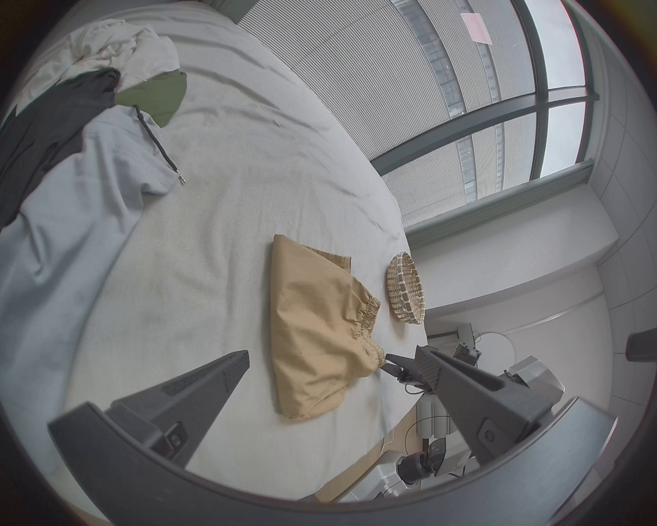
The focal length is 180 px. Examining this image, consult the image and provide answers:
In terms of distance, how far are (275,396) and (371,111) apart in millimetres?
1460

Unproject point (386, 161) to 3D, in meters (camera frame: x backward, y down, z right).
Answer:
(-1.234, -0.800, 0.450)

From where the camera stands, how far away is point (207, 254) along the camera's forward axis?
0.185 metres

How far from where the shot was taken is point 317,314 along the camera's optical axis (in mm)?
272

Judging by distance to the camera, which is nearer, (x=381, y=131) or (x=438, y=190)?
(x=381, y=131)

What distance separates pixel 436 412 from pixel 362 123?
3.065 meters

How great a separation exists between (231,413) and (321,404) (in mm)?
129

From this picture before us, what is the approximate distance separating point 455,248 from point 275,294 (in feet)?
6.845

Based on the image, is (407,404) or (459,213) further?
(459,213)

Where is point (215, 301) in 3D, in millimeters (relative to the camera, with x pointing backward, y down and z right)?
(-179, 43, -129)

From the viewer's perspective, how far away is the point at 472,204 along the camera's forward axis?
141.6 cm

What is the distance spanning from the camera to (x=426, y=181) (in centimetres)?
134.5

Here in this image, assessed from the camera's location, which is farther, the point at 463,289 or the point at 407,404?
the point at 463,289

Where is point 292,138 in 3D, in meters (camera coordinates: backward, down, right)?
(-0.394, -0.322, -0.094)

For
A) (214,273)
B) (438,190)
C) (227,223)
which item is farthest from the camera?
(438,190)

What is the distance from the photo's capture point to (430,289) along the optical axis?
177.2 cm

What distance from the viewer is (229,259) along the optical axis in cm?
20.7

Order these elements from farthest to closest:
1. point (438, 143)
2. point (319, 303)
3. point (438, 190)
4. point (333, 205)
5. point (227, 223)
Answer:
point (438, 190), point (438, 143), point (333, 205), point (319, 303), point (227, 223)

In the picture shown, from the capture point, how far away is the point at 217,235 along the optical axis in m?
0.201

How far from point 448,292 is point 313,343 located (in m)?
1.927

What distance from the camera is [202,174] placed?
0.197 metres

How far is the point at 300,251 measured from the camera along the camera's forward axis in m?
0.275

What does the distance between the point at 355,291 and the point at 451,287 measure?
179.9cm
